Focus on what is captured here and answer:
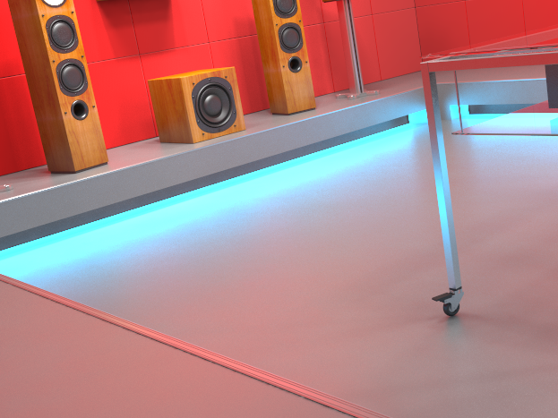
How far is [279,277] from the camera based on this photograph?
2.67 meters

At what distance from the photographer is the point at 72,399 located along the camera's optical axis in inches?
55.9

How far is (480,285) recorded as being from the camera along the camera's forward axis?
2.27 m

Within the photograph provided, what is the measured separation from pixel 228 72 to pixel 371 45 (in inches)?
73.7

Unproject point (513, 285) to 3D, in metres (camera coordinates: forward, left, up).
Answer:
(2.22, -0.67, -0.22)

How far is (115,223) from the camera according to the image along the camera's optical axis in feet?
12.8

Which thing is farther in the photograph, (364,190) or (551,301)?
(364,190)

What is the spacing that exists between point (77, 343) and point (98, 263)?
158 cm

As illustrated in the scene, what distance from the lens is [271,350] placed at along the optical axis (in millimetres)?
2094

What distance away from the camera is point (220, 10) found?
5097mm

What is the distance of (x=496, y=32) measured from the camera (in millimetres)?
5707

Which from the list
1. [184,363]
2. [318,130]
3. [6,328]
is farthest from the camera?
[318,130]

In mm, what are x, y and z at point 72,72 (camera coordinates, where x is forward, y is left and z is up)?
(3939, 997, 663)

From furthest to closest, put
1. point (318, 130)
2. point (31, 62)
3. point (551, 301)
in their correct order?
point (318, 130)
point (31, 62)
point (551, 301)

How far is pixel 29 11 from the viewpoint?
151 inches

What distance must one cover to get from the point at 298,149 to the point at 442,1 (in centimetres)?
206

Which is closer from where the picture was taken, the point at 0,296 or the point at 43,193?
the point at 0,296

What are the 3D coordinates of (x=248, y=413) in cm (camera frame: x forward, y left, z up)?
(125, 5, -32)

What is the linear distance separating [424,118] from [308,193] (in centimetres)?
178

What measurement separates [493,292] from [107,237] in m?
1.99

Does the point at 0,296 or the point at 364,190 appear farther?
the point at 364,190

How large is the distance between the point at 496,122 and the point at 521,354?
0.63m

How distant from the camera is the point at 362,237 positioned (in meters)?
2.95
